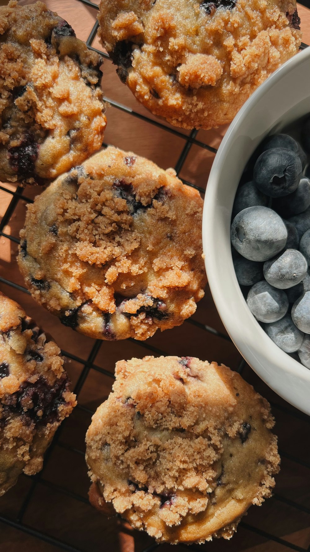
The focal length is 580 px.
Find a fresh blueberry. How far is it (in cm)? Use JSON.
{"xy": [258, 233], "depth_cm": 19.4}
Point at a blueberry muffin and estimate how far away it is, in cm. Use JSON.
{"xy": [116, 248], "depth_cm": 22.5}
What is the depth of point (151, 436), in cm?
23.0
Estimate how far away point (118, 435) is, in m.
0.228
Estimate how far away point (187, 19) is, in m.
0.220
